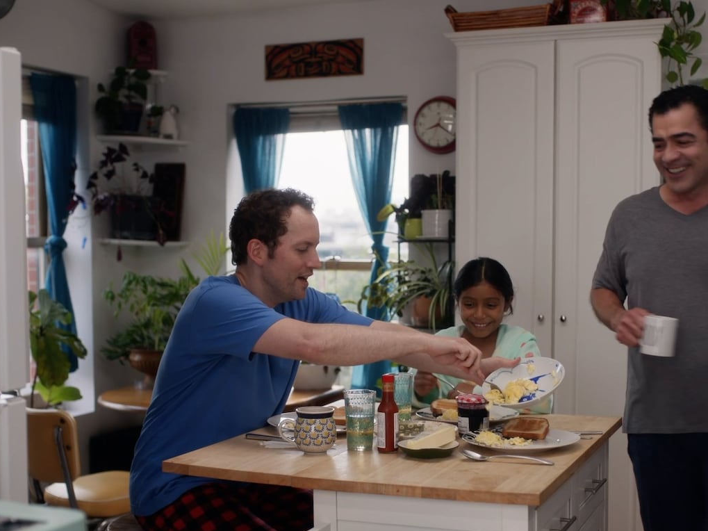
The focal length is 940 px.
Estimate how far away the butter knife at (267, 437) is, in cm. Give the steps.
Edge pixels: (244, 435), (289, 440)
True span across the view ≈ 11.3 cm
Apparent span = √((289 − 244)² + (440 − 435)²) = 45 px
Depth = focal length × true span ÷ apparent span = 940 × 11.3 ÷ 45 = 236.0 cm
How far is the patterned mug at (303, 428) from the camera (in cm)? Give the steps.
Edge pixels: (277, 430), (336, 430)
True span across the view ≈ 14.0 cm
Apparent span = 336 − 277 = 59 px
Depth = focal length × true span ÷ apparent span = 940 × 14.0 ÷ 59 = 223.1 cm
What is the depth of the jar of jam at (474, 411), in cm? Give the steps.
Edge pixels: (472, 393), (472, 433)
True span across the view ≈ 10.1 cm
Apparent span = 433 − 393 = 40 px
Depth = focal length × true span ÷ apparent span = 940 × 10.1 ÷ 40 = 237.3 cm
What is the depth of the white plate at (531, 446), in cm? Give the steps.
Edge pixels: (466, 443), (579, 434)
True span across the view ≈ 27.8 cm
Apparent span = √((579 − 466)² + (443 − 434)²) = 113 px
Depth = focal length × true span ÷ apparent span = 940 × 27.8 ÷ 113 = 231.3 cm
